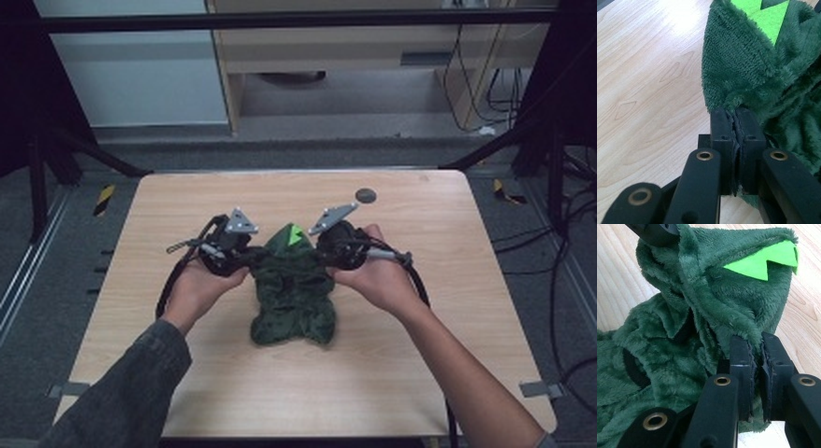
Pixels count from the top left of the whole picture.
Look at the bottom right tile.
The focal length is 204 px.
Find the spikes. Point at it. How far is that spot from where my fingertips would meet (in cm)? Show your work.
Where the fingertips would meet: pixel (751, 347), depth ~ 11.2 cm
Spikes: pixel (764, 261), depth ~ 9.2 cm
Forward = object depth - fingertip depth = 9.2 - 11.2 = -2.0 cm
Right of the fingertips ~ 0.4 cm
Down from the fingertips ~ -4.0 cm
Distance = sqrt(forward**2 + right**2 + down**2) = sqrt((-2.0)**2 + 0.4**2 + (-4.0)**2) = 4.5 cm
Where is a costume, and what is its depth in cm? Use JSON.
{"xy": [641, 364], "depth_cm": 17.2}
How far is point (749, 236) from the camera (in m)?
0.09
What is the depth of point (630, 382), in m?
0.17
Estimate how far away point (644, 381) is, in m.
0.17
